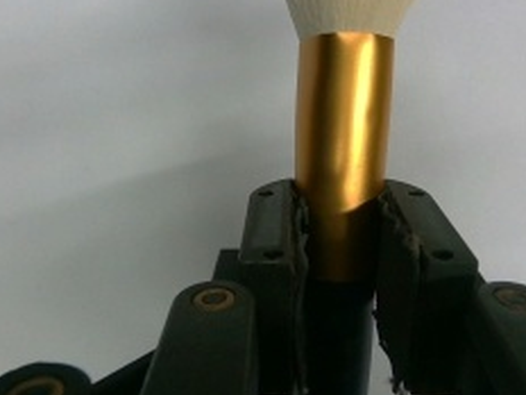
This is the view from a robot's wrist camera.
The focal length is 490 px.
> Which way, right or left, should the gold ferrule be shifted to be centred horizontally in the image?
left
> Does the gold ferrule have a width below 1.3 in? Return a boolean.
true
